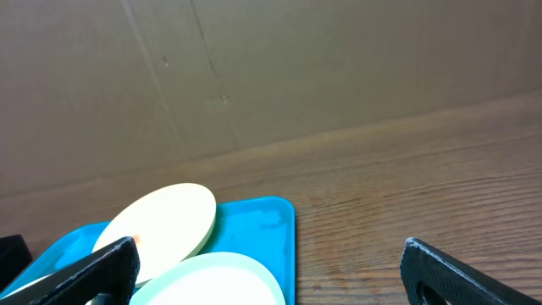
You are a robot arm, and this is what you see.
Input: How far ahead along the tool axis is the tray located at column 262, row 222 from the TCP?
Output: Approx. 0.242 metres.
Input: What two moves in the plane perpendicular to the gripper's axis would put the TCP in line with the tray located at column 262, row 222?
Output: 0.010 metres left and 0.183 metres down.
